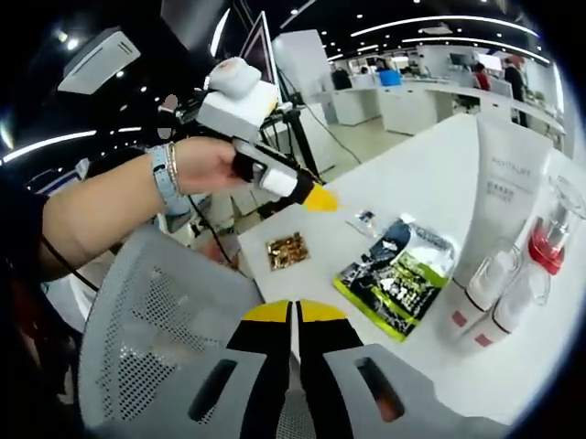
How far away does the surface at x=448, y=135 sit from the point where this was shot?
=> roughly 17.6 inches
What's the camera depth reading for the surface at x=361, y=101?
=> roughly 113.7 inches
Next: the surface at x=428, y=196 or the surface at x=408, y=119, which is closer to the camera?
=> the surface at x=428, y=196
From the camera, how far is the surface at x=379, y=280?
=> roughly 8.1 inches
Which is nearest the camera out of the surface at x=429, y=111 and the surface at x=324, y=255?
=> the surface at x=324, y=255
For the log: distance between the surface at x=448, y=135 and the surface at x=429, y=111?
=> roughly 83.6 inches
